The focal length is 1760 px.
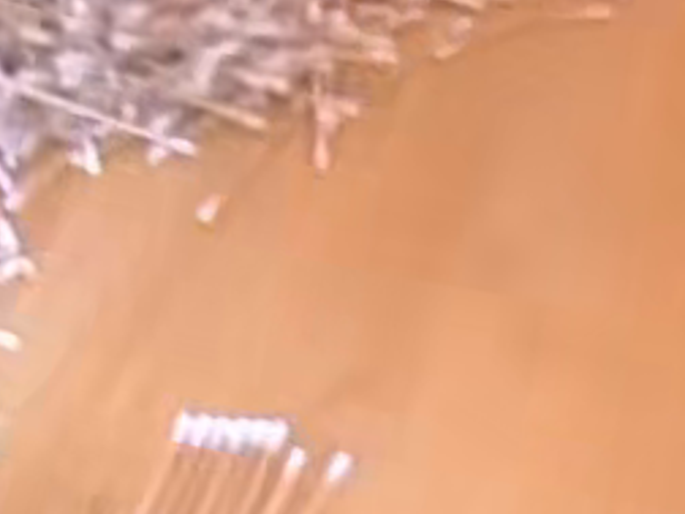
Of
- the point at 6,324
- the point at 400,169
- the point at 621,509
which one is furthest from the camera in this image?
the point at 400,169

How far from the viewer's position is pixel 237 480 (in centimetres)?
47.5

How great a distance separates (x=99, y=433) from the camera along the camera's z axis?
1.597 ft

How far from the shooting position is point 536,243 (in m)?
0.548

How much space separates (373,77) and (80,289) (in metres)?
0.130

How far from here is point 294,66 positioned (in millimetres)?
588

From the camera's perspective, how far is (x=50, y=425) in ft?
1.602

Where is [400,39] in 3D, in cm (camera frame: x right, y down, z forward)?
(2.0, -7.5, 61.1)

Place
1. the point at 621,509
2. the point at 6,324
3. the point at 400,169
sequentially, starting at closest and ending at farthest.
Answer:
1. the point at 621,509
2. the point at 6,324
3. the point at 400,169

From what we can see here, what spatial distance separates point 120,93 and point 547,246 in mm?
148

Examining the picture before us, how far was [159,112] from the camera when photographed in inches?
22.82

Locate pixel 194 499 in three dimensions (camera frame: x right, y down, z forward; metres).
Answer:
(-0.040, 0.065, 0.470)

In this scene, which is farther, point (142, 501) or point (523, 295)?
point (523, 295)

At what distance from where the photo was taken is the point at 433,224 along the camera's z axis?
1.824 ft

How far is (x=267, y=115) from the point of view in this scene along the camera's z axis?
1.917 feet

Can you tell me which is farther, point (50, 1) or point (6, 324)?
point (50, 1)

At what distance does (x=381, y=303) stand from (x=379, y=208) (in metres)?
0.043

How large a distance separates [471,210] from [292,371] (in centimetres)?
9.3

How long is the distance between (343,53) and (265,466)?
0.172m

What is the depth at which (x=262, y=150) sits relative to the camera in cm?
57.6

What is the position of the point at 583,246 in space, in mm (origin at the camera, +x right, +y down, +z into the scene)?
(75, -3, 548)

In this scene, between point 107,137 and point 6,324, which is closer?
point 6,324

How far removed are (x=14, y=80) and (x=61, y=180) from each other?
3.6 centimetres
